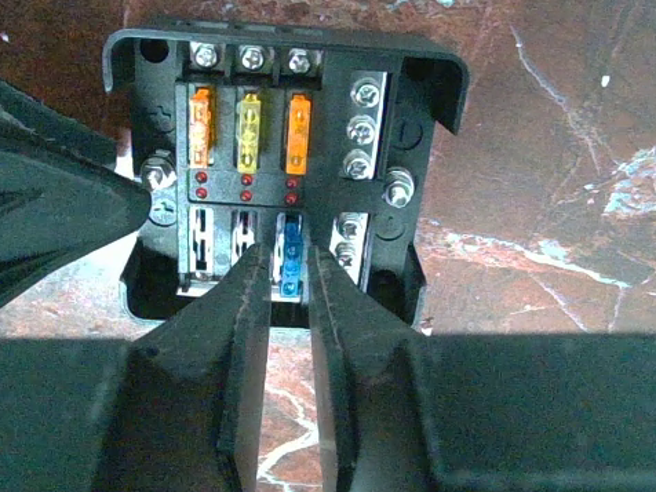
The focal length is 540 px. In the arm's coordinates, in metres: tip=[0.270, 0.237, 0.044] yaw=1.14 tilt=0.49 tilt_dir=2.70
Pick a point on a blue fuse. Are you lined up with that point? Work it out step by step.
Blue fuse: pixel (290, 240)
Where the gripper would land: (273, 243)
Offset right in the picture ~ 0.005 m
Offset up in the picture ~ 0.001 m
Picture right, in the arm's axes = (cos(yaw), sin(yaw)) = (cos(1.14), sin(1.14)) = (0.418, 0.909)
Picture up, in the arm's axes = (-sin(yaw), cos(yaw)) = (-0.909, 0.418)
Move = offset right * picture right + offset up * picture up = 0.005 * (0.418, 0.909) + 0.001 * (-0.909, 0.418) = (0.001, 0.005) m
Target = tip + move = (0.270, 0.237) + (0.001, 0.005) = (0.271, 0.242) m
Distance to move = sqrt(0.001**2 + 0.005**2) = 0.005 m
Lined up (within 0.02 m)? 0.005 < 0.02, so yes
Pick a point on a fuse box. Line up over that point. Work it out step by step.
Fuse box: pixel (416, 87)
Where the gripper would land: (273, 243)
Offset right in the picture ~ 0.039 m
Offset up in the picture ~ 0.043 m
Picture right, in the arm's axes = (cos(yaw), sin(yaw)) = (cos(1.14), sin(1.14)) = (0.418, 0.909)
Picture up, in the arm's axes = (-sin(yaw), cos(yaw)) = (-0.909, 0.418)
Move = offset right * picture right + offset up * picture up = 0.039 * (0.418, 0.909) + 0.043 * (-0.909, 0.418) = (-0.023, 0.053) m
Target = tip + move = (0.270, 0.237) + (-0.023, 0.053) = (0.247, 0.290) m
Distance to move = sqrt((-0.023)**2 + 0.053**2) = 0.058 m
Lined up to begin with (within 0.02 m)? 0.058 >= 0.02, so no
